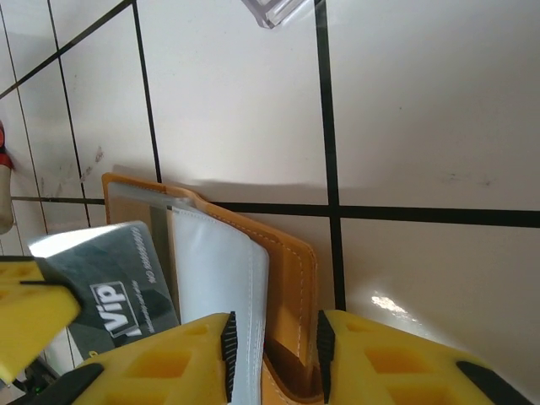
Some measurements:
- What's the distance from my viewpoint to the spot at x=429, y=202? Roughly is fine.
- Around 9 centimeters.
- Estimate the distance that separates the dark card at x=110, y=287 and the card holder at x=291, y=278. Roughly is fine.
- Around 8 centimeters.
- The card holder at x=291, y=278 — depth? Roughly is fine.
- Around 12 centimeters.
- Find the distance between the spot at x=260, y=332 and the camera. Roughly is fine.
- Around 12 centimeters.
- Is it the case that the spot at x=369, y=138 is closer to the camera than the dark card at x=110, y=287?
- Yes.
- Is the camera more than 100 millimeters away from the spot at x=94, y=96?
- Yes.
